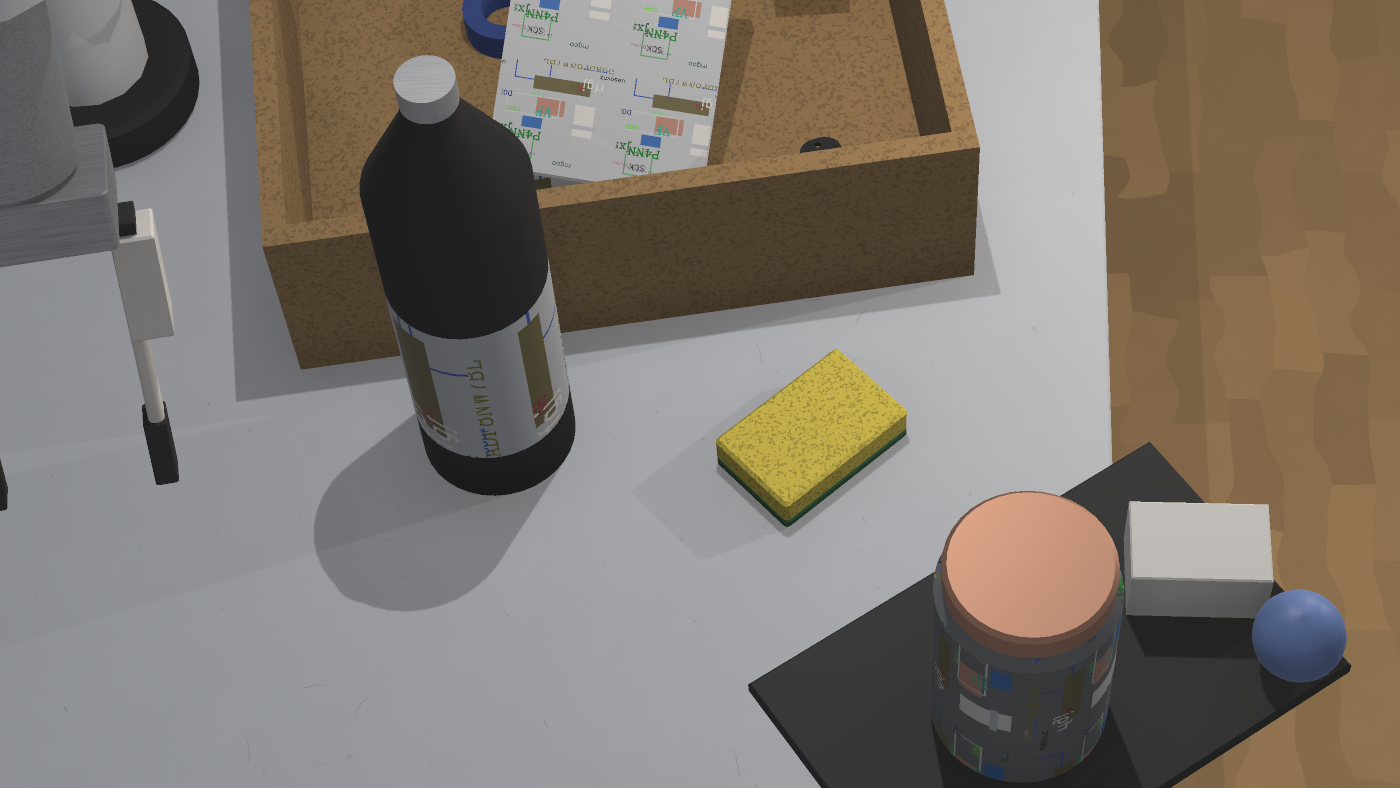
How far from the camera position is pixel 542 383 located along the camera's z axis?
1486mm

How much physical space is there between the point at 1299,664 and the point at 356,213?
721mm

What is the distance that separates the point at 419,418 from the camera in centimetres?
152.4

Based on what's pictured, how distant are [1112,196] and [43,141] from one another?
1.769 meters

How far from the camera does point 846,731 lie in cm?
118.5

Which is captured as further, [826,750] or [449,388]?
[449,388]

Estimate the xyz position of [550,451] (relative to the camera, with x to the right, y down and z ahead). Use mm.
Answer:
(-84, 32, 1539)

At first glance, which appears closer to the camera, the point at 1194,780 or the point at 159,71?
the point at 159,71

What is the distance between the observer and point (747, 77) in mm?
1707

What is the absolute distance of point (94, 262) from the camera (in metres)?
1.659

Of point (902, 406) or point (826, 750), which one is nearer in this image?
point (826, 750)

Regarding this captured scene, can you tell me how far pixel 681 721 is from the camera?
1.465m

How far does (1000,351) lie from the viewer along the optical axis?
5.204 ft

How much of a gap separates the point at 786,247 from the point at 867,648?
1.357 ft

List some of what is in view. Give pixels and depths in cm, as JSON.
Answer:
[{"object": "sponge", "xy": [811, 437], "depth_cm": 153.1}, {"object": "ball", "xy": [1299, 636], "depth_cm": 115.7}]

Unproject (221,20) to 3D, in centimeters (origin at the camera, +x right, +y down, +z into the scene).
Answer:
(-30.8, -24.0, 176.2)

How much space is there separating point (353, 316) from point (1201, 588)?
581 mm

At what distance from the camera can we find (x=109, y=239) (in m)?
1.027
